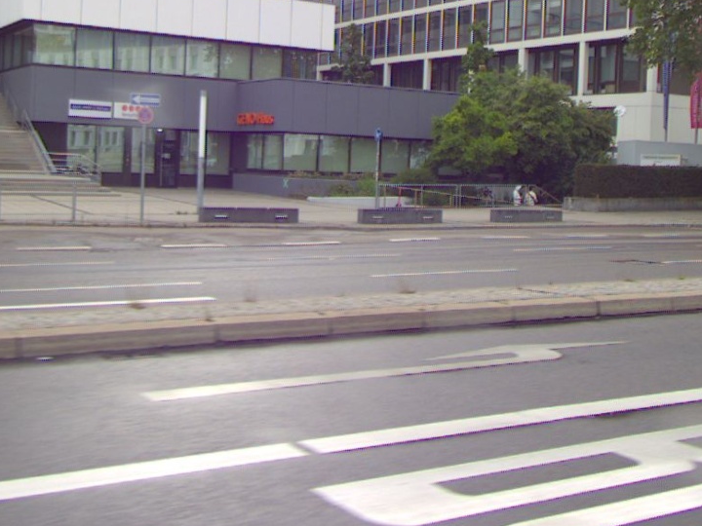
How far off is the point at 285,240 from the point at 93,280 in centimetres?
855

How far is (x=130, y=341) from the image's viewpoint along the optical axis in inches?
313

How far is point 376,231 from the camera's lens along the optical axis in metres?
23.8

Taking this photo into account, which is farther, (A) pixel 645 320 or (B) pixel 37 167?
(B) pixel 37 167

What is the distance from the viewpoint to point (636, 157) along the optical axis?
4011 centimetres

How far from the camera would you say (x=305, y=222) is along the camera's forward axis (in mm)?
25693

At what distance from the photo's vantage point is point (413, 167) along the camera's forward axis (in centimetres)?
4429

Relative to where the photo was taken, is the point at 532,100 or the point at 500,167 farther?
the point at 500,167

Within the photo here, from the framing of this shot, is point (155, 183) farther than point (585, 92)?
No

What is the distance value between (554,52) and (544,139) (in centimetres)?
1767

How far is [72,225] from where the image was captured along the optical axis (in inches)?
860

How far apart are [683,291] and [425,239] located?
10.2m

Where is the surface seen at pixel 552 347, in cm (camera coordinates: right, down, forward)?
(175, 70, 865)

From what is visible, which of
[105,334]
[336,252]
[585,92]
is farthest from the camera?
[585,92]

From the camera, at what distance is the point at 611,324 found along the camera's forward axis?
10258 millimetres

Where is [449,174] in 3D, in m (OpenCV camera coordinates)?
(4.91, -4.30, 48.42)

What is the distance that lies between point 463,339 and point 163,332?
2.98 m

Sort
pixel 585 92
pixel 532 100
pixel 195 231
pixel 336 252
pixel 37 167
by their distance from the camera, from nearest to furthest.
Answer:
pixel 336 252 → pixel 195 231 → pixel 37 167 → pixel 532 100 → pixel 585 92

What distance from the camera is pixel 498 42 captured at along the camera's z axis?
65614mm

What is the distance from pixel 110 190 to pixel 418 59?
39937 millimetres

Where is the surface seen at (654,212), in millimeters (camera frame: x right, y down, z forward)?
(10457, -1712, 34022)

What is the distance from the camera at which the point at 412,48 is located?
237ft

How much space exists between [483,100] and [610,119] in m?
12.3
